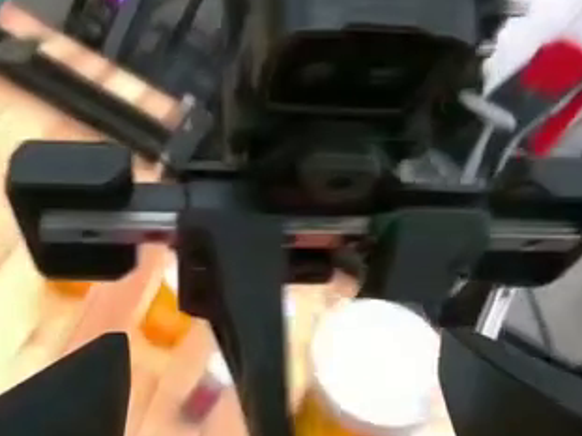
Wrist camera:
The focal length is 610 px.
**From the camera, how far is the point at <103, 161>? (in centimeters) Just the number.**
16.3

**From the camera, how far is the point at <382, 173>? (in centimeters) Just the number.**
18.3

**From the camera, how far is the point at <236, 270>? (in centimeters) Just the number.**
15.9

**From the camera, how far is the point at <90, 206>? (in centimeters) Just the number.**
17.0

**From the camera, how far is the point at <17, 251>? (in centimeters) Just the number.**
48.8

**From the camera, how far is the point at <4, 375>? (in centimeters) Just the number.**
39.5

